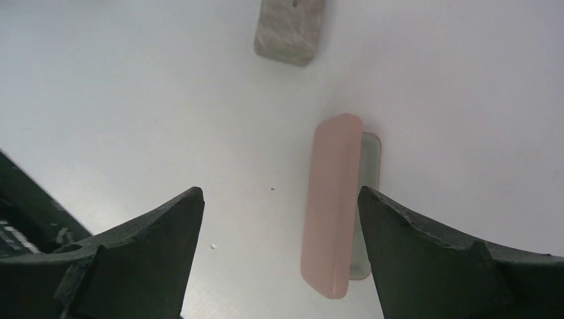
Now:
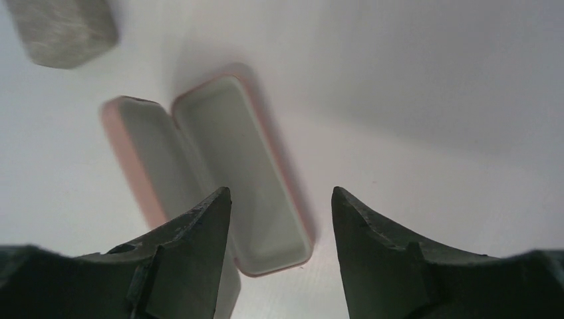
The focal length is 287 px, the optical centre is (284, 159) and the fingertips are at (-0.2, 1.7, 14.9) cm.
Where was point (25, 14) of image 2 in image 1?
[277, 13]
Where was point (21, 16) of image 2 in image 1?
[274, 12]
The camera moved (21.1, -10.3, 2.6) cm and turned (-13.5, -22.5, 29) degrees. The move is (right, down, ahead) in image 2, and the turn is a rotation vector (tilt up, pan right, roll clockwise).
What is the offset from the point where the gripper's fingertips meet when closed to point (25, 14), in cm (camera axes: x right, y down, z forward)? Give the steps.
In image 1: (277, 13)
Lens distortion: small
Without the rotation = (277, 13) rotated by (13.5, 22.5, -29) degrees = (293, -90)
Disparity in x = 293 - 25 = 268 px
Pixels from centre = 293 - 284 = 9 px
Depth = (focal length × move right - pixels from centre × move ahead) / disparity = (287 × 21.1 - 9 × 2.6) / 268 = (6055.7 - 23.4) / 268 = 6032.3 / 268 = 22.5 cm
Right of the camera ≈ -20.5 cm
Down from the camera ≈ -11.5 cm
From the fingertips = (right, down, depth) - fingertips = (-20.5, -11.5, 22.5) - (-0.2, 1.7, 14.9) = (-20.3, -13.2, 7.6) cm
Between the fingers? no
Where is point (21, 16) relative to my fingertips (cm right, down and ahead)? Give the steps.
In image 1: (274, 12)
Lens distortion: small
Without the rotation = (274, 12) rotated by (13.5, 22.5, -29) degrees = (289, -88)
Disparity in x = 289 - 21 = 268 px
Pixels from centre = 289 - 284 = 5 px
Depth = (focal length × move right - pixels from centre × move ahead) / disparity = (287 × 21.1 - 5 × 2.6) / 268 = (6055.7 - 13) / 268 = 6042.7 / 268 = 22.5 cm
Right of the camera ≈ -20.8 cm
Down from the camera ≈ -11.3 cm
From the fingertips = (right, down, depth) - fingertips = (-20.8, -11.3, 22.5) - (-0.2, 1.7, 14.9) = (-20.6, -13.0, 7.6) cm
Between the fingers? no
